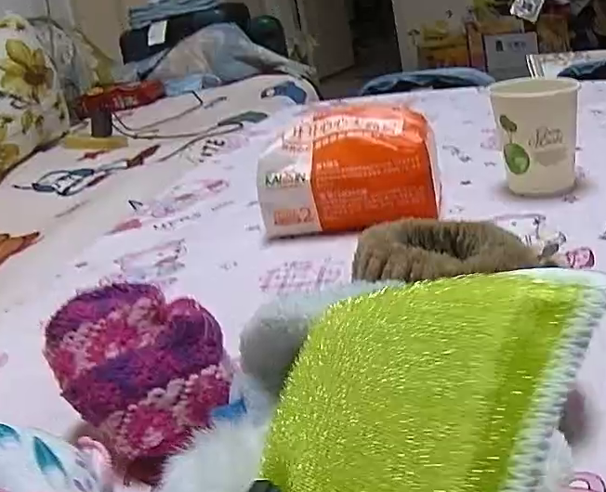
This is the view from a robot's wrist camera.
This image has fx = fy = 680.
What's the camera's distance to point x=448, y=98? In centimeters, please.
86.7
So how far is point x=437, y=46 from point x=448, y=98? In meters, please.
3.420
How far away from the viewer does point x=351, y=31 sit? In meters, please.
4.970
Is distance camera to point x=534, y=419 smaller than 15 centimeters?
yes
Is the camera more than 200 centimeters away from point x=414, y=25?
yes
